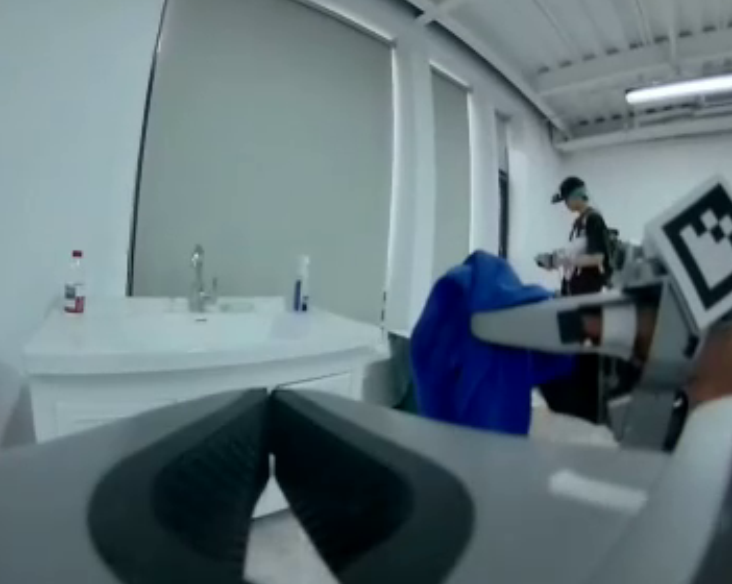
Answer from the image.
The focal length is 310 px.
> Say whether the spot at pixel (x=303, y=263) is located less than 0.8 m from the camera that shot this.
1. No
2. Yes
1.
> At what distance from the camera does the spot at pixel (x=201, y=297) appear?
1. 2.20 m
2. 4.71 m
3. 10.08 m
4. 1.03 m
4.
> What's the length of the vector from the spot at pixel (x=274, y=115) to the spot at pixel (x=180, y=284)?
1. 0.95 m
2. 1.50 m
1.
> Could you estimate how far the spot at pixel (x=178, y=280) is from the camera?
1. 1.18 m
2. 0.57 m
1.
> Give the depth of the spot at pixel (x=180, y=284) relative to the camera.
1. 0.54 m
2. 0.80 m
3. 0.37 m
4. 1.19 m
4.
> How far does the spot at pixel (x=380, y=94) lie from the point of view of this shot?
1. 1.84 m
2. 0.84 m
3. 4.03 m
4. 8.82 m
1.
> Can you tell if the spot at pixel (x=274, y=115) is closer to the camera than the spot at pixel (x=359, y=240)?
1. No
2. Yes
2.
